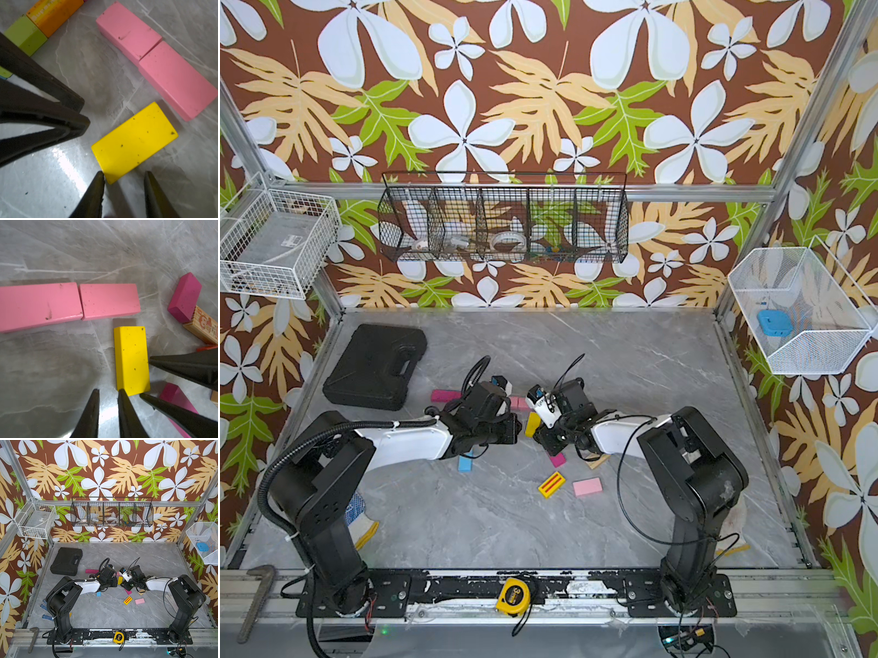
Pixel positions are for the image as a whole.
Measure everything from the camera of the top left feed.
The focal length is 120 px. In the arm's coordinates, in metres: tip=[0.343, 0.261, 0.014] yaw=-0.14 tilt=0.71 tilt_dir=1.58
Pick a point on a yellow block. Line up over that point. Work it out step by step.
Yellow block: at (135, 141)
Going straight down, the gripper lands at: (125, 176)
Gap right in the image ≈ 0.009 m
Gap up in the image ≈ 0.027 m
Image right, in the arm's axes = (cos(yaw), sin(yaw)) = (cos(-0.14), sin(-0.14)) = (0.990, -0.140)
Image up, in the arm's axes = (-sin(yaw), cos(yaw)) = (0.140, 0.990)
Move = gap right × image right + gap up × image up = 0.009 × (0.990, -0.140) + 0.027 × (0.140, 0.990) = (0.013, 0.025) m
Target = tip + move = (0.343, 0.261) + (0.013, 0.025) = (0.356, 0.286) m
Distance to move = √(0.013² + 0.025²) = 0.028 m
Lined up already (within 0.02 m)? 0.028 ≥ 0.02, so no
